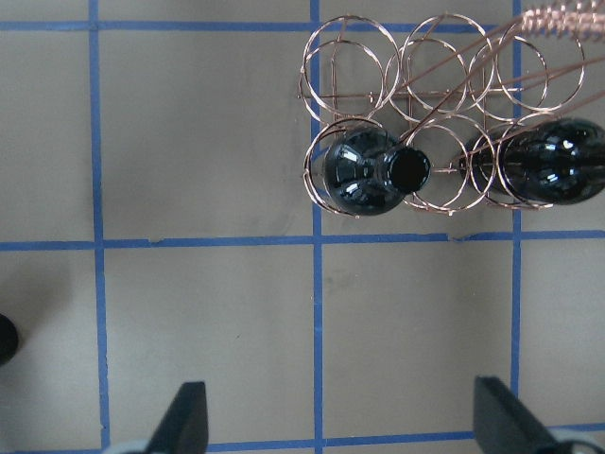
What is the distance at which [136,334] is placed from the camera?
492 mm

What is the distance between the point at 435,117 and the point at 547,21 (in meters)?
0.32

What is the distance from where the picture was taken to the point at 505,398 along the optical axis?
12.7 centimetres

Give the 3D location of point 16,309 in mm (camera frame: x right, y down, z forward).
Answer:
(-324, 95, 482)

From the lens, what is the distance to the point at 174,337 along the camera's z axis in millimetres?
495

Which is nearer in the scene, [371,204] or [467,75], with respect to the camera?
[371,204]

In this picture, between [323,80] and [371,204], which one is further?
[323,80]

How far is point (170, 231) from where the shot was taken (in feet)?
1.60

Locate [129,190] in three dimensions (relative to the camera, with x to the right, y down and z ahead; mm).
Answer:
(-197, -37, 484)

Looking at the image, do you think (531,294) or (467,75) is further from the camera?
(531,294)

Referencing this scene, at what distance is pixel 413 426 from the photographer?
20.44 inches

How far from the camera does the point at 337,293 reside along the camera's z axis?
505 millimetres

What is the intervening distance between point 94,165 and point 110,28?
0.15m

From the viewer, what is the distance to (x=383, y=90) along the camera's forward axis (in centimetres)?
44.1

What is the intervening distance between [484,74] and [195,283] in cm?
40.9

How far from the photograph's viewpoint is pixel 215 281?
0.49m

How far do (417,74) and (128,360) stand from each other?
0.46 metres

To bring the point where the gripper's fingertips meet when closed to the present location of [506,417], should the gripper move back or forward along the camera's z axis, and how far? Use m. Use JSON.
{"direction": "back", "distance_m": 0.038}

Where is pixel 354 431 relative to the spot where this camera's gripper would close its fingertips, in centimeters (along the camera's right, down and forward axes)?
(4.3, 18.5, 35.5)

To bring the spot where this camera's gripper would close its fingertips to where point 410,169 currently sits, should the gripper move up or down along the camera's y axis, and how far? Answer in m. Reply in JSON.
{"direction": "up", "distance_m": 0.091}

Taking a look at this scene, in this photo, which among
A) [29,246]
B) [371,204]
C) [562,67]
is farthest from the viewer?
[562,67]

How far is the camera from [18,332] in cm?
48.3

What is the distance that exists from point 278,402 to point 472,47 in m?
0.46

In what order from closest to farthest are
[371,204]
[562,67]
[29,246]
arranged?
[371,204] < [29,246] < [562,67]

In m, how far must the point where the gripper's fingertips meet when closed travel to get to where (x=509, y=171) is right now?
0.31

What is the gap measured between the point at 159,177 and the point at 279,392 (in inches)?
11.08

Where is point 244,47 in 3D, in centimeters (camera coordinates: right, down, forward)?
(-7.1, -19.6, 48.5)
